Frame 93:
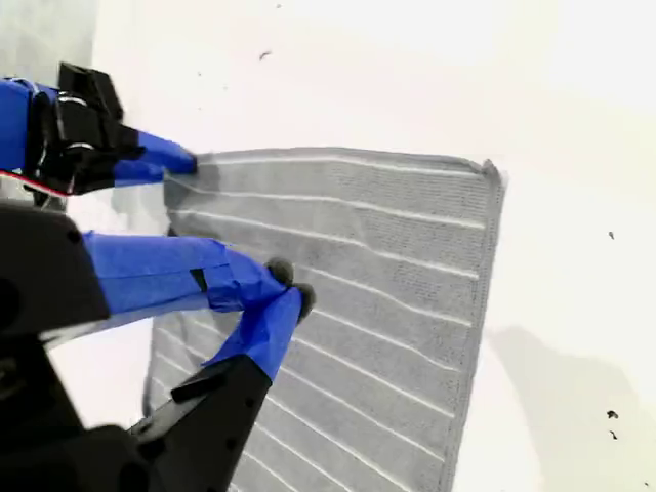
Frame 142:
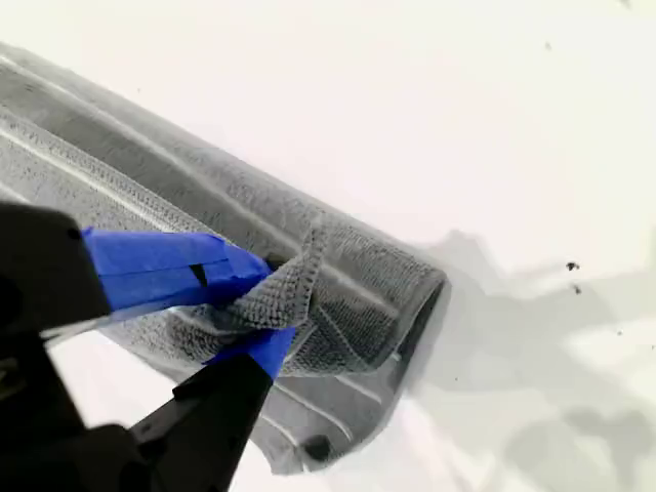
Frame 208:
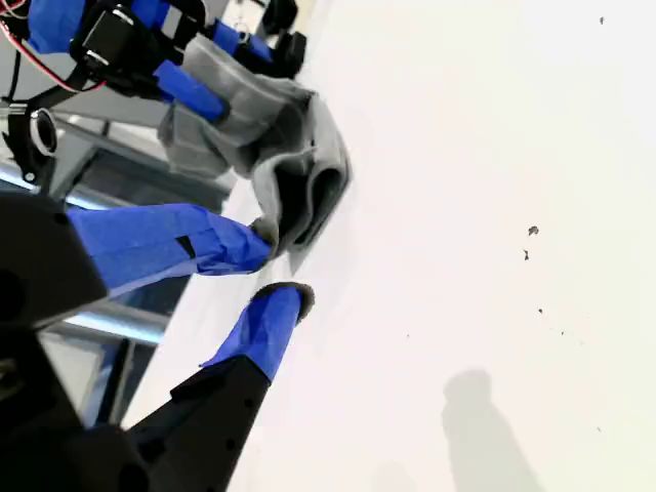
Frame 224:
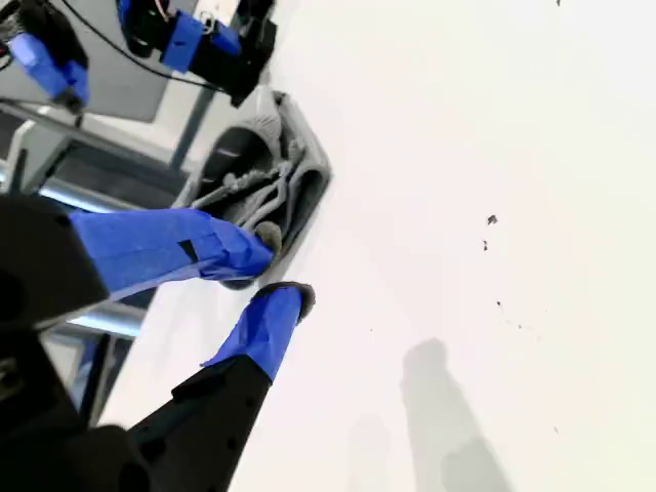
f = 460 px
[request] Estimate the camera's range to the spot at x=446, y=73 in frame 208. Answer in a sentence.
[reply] In camera coordinates, the spot at x=446, y=73 in frame 208 has a depth of 8.9 in.
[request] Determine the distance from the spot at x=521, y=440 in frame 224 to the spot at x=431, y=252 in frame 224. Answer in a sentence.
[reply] A straight line from the spot at x=521, y=440 in frame 224 to the spot at x=431, y=252 in frame 224 would be 2.8 in long.
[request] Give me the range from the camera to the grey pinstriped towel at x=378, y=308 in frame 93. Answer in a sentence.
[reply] The z-distance from the camera to the grey pinstriped towel at x=378, y=308 in frame 93 is 10.2 in.
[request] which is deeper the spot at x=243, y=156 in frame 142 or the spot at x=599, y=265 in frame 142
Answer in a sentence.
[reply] Of the two, the spot at x=243, y=156 in frame 142 and the spot at x=599, y=265 in frame 142, the farther is the spot at x=243, y=156 in frame 142.
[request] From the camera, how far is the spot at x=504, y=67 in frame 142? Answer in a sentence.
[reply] The depth of the spot at x=504, y=67 in frame 142 is 6.2 in.
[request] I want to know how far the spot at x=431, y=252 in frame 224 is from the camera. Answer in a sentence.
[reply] The distance from the camera to the spot at x=431, y=252 in frame 224 comes out to 6.7 in.
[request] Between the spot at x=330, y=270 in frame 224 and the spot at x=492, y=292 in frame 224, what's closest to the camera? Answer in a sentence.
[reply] In the comparison between the spot at x=330, y=270 in frame 224 and the spot at x=492, y=292 in frame 224, the closer to the camera is the spot at x=492, y=292 in frame 224.
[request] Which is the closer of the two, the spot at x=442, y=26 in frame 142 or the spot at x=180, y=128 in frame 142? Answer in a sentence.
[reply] Of the spot at x=442, y=26 in frame 142 and the spot at x=180, y=128 in frame 142, the camera is closer to the spot at x=442, y=26 in frame 142.
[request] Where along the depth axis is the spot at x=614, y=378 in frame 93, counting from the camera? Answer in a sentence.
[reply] The spot at x=614, y=378 in frame 93 appears at a camera distance of 7.6 in.
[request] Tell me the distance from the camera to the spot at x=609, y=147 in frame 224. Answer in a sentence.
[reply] From the look of it, the spot at x=609, y=147 in frame 224 is 4.8 in from the camera.
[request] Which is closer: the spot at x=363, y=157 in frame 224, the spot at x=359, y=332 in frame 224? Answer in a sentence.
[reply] Looking at the spot at x=363, y=157 in frame 224 and the spot at x=359, y=332 in frame 224, what sits nearer the lens is the spot at x=359, y=332 in frame 224.
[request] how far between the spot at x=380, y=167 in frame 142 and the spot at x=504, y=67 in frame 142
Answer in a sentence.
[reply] As the crow flies, the spot at x=380, y=167 in frame 142 to the spot at x=504, y=67 in frame 142 is 2.2 in.
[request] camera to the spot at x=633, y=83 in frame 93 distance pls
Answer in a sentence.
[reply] Relative to the camera, the spot at x=633, y=83 in frame 93 sits at a depth of 7.0 in.
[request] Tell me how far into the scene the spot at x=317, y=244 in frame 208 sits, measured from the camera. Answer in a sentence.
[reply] From where the picture was taken, the spot at x=317, y=244 in frame 208 is about 11.8 in away.
